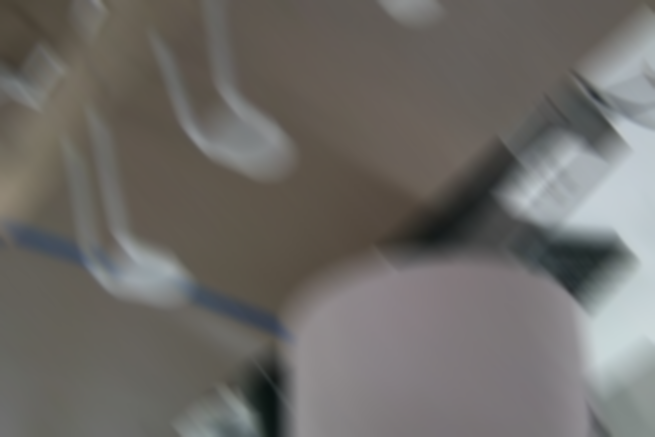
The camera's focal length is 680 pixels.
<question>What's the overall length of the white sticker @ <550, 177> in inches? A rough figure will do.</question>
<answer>3 inches</answer>
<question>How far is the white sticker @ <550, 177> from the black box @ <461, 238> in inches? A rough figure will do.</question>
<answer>4 inches</answer>
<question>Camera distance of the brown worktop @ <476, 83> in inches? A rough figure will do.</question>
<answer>17 inches</answer>
